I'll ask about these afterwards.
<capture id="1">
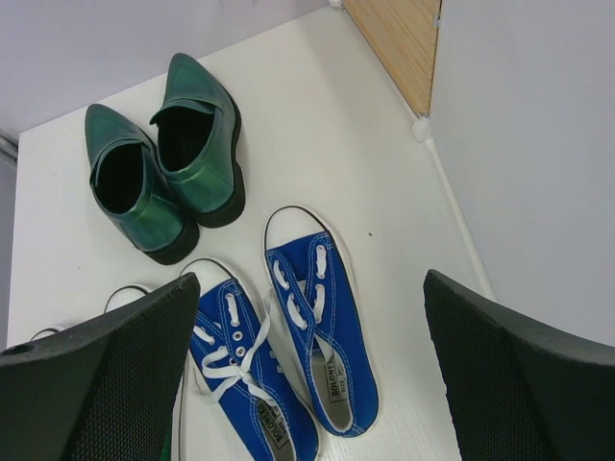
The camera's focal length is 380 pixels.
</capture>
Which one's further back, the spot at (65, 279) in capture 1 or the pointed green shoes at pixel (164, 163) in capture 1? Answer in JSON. {"result": "spot at (65, 279) in capture 1"}
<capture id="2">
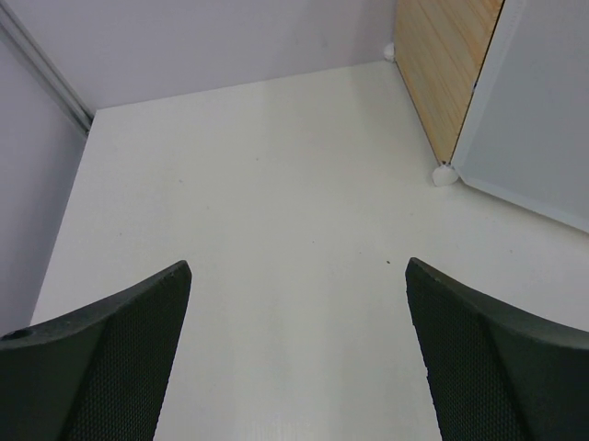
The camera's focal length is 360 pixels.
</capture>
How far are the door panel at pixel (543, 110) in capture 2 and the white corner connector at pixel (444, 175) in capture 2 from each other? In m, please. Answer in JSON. {"result_m": 0.160}
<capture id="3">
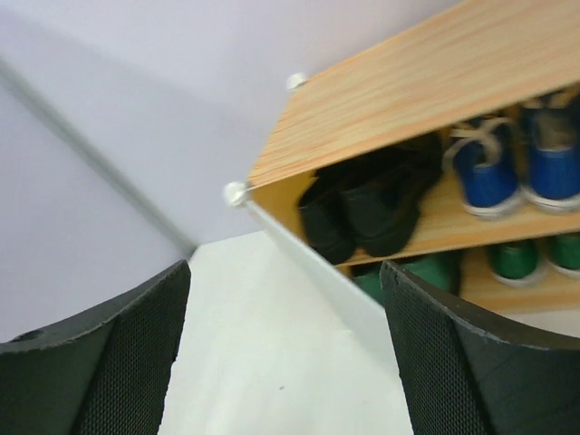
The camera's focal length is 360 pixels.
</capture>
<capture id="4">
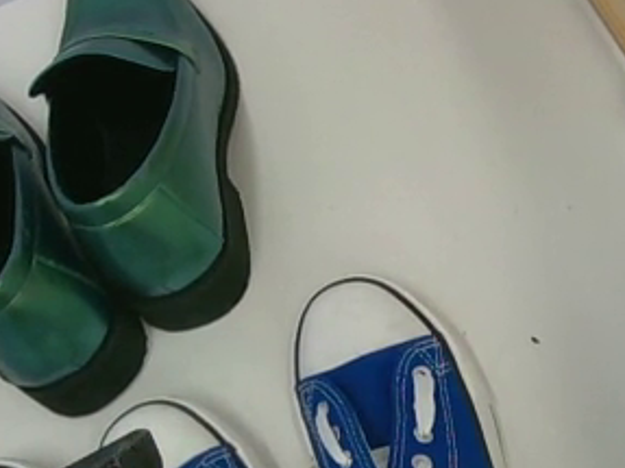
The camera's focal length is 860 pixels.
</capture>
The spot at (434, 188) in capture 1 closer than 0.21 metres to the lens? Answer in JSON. {"result": false}
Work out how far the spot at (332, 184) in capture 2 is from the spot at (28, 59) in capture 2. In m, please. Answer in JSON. {"result_m": 0.549}
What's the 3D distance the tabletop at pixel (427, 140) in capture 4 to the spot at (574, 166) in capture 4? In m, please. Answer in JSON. {"result_m": 0.090}
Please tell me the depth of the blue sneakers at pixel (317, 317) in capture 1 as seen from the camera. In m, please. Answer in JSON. {"result_m": 0.357}
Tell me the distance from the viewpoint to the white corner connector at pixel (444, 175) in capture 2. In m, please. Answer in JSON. {"result_m": 0.505}
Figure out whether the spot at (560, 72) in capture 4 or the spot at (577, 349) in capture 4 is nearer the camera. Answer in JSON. {"result": "spot at (577, 349) in capture 4"}
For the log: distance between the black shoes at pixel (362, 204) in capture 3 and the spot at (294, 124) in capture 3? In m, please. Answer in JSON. {"result_m": 0.158}
